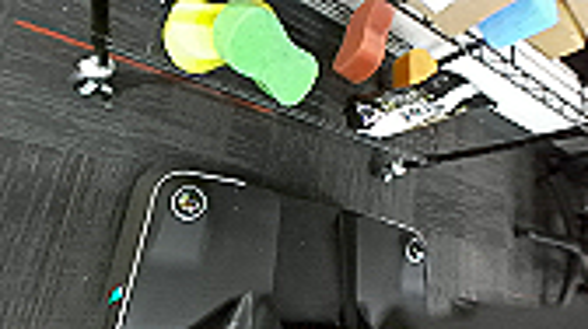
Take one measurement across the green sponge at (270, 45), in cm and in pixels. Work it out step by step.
True span ≈ 10.0 cm
Edges: (245, 71), (285, 31)
Span in the image = √((285 − 245)² + (71 − 31)²) = 57 px
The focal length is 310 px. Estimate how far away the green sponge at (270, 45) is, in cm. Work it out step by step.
Distance from the camera = focal length × true span ÷ span in the image = 310 × 10.0 ÷ 57 = 54.4 cm
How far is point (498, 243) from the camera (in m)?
1.420
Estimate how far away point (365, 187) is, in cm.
108.6
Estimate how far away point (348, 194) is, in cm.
104.5
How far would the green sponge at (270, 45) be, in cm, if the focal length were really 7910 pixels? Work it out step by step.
Distance from the camera = focal length × true span ÷ span in the image = 7910 × 10.0 ÷ 57 = 1387.7 cm
